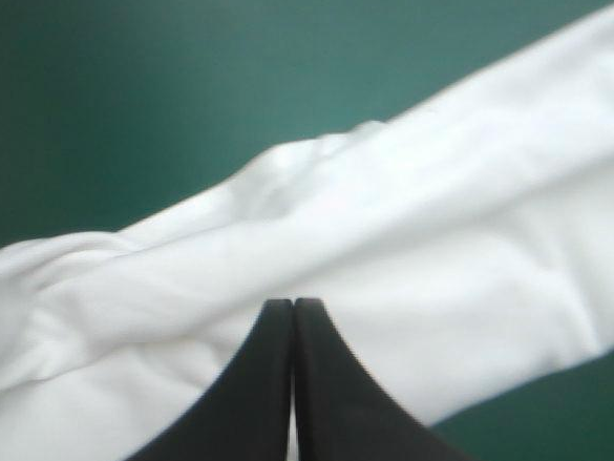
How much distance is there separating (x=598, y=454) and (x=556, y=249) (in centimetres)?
10.0

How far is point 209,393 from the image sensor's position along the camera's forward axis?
0.262ft

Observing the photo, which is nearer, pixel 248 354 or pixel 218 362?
pixel 248 354

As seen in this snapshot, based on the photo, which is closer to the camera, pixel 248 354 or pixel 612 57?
pixel 248 354

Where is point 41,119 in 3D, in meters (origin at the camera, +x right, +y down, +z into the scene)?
(-0.129, -0.054, 0.247)

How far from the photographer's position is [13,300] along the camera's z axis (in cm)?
24.3

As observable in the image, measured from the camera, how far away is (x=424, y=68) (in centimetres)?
25.0

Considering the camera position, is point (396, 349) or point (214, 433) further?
point (396, 349)

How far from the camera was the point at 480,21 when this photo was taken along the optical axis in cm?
25.0

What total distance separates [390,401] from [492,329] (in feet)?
0.62

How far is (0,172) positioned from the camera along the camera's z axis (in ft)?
0.81

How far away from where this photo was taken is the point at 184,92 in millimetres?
248

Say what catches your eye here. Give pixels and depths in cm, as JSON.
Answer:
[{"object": "point", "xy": [298, 246], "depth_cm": 25.1}, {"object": "T-shirt", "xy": [401, 236], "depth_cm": 25.5}]

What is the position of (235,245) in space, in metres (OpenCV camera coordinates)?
(-0.034, 0.007, 0.245)

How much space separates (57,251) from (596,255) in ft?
0.83

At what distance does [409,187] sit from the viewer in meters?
0.25

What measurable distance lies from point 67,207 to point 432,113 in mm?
182

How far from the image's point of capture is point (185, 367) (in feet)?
0.82
